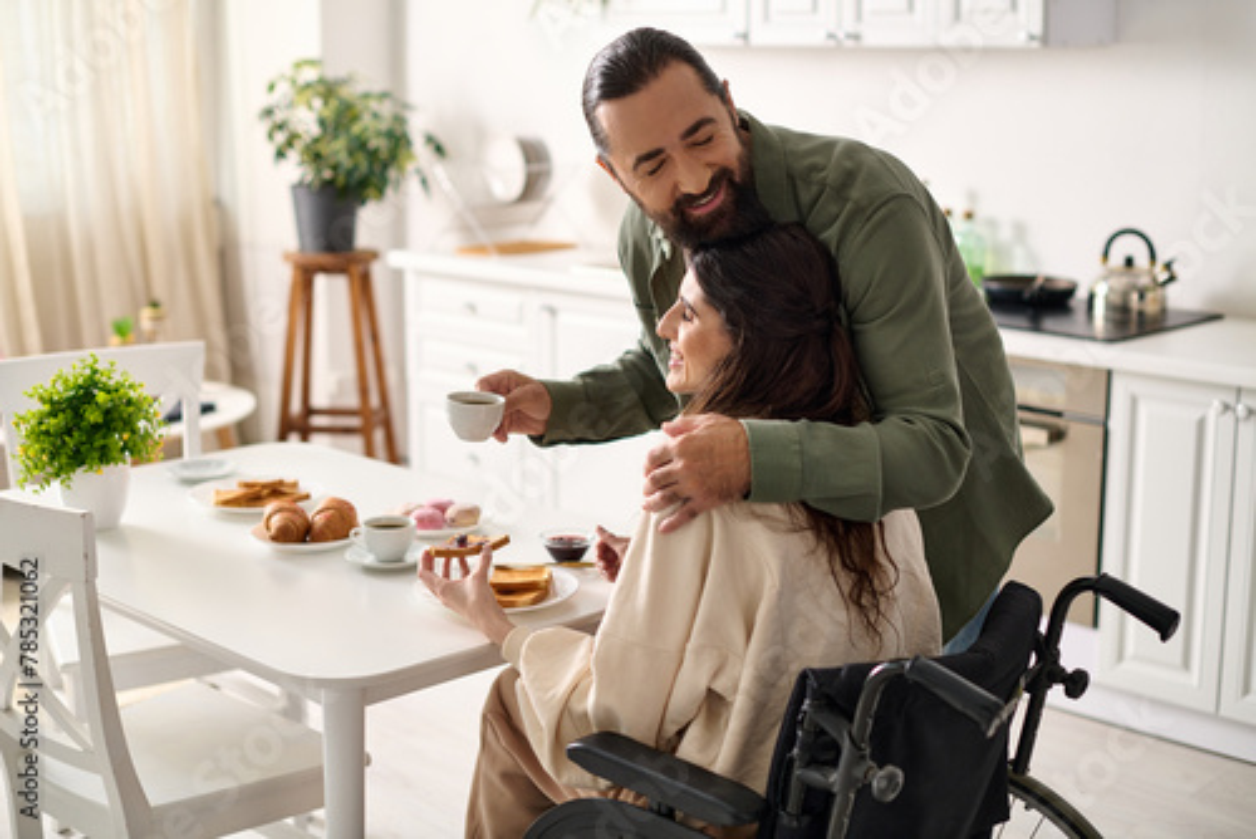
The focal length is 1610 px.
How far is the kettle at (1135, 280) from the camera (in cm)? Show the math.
Opposite edges: (1131, 227), (1131, 319)
Actual size: about 20.2 cm
Size in the image = 319 - 227 = 92 px
Distance = focal length * actual size / size in the image = 1610 * 20.2 / 92 = 353.5 cm
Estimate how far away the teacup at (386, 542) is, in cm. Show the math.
Opposite edges: (358, 535), (415, 535)
Actual size: about 8.3 cm
Size in the image = 415 - 358 = 57 px
Distance = focal length * actual size / size in the image = 1610 * 8.3 / 57 = 234.4 cm
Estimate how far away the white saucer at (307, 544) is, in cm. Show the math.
Opposite edges: (250, 532), (349, 545)
Actual size: about 14.8 cm
Size in the image = sqrt((349 - 250)^2 + (545 - 532)^2) = 100 px
Distance = focal length * actual size / size in the image = 1610 * 14.8 / 100 = 238.3 cm
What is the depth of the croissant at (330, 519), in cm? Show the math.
Opposite edges: (309, 519), (358, 519)
Actual size: about 7.4 cm
Size in the image = 358 - 309 = 49 px
Distance = focal length * actual size / size in the image = 1610 * 7.4 / 49 = 243.1 cm
